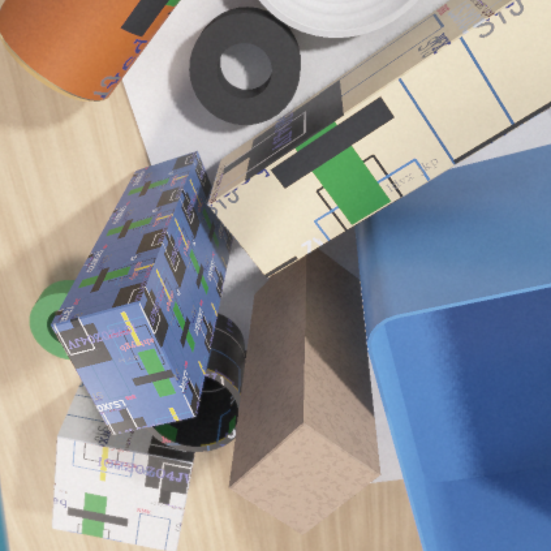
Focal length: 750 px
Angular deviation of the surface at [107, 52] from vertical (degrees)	50°
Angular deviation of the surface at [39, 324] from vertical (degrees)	89°
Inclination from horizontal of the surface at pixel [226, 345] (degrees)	84°
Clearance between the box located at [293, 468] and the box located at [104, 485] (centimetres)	10.7 centimetres
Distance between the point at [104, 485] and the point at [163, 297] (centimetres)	25.6 centimetres
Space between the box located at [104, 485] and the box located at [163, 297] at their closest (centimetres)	12.9 centimetres
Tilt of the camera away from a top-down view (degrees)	30°
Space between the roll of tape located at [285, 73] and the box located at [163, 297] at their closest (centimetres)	3.2 centimetres
